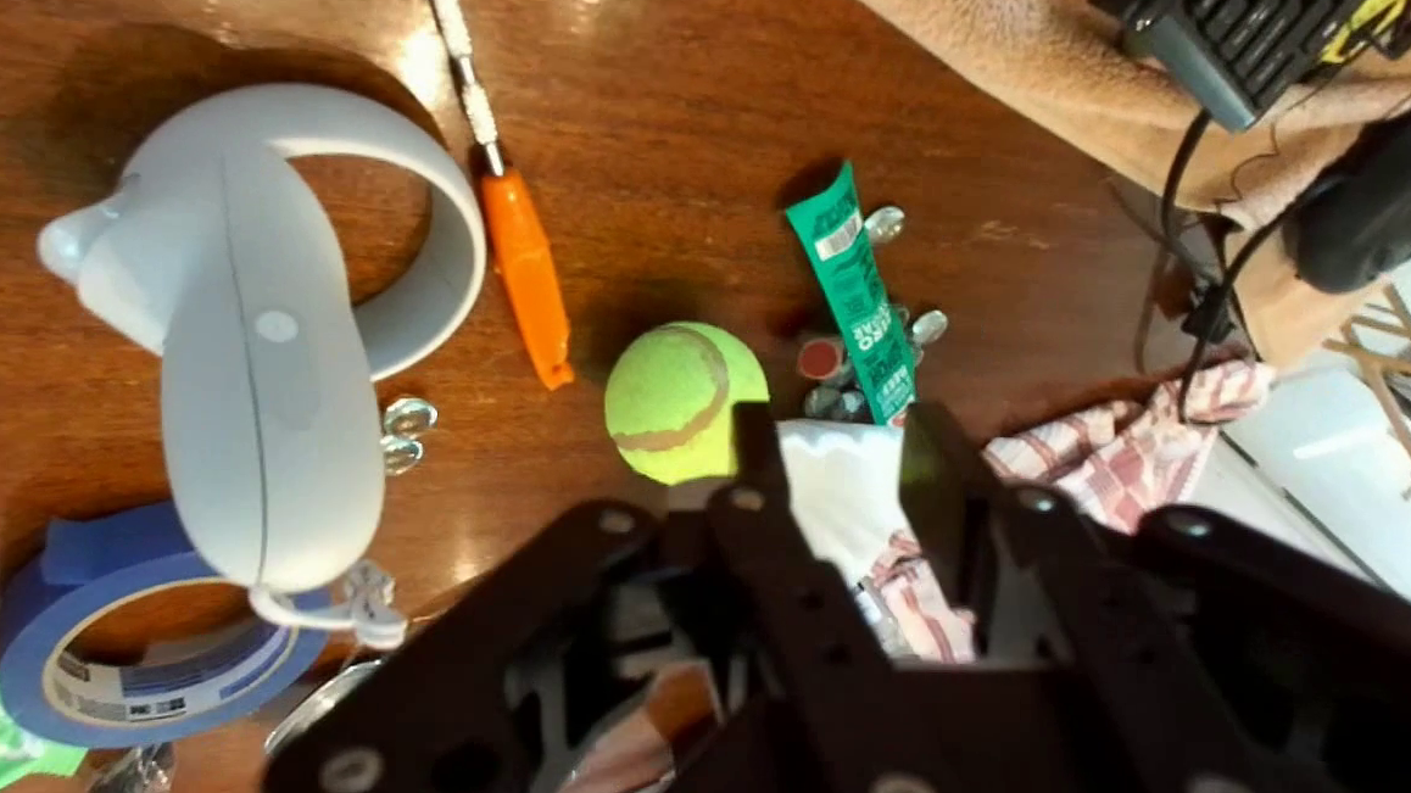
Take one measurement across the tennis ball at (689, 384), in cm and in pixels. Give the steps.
Real span ≈ 6.2 cm
Endpoints: (646, 477), (717, 327)
Span in pixels = √((717 − 646)² + (477 − 327)²) = 166 px
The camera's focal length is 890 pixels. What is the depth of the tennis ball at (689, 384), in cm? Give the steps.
Depth = focal length × real span / span in pixels = 890 × 6.2 / 166 = 33.2 cm
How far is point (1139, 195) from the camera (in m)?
0.443
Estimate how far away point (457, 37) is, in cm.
23.6
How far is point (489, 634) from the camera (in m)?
0.097
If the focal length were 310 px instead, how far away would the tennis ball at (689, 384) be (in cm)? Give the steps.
Depth = focal length × real span / span in pixels = 310 × 6.2 / 166 = 11.6 cm
